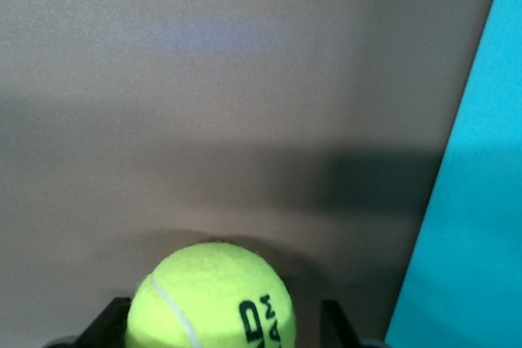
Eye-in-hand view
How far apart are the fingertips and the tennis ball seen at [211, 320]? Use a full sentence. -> The tennis ball seen at [211, 320] is located 0.059 meters from the end effector's fingertips.
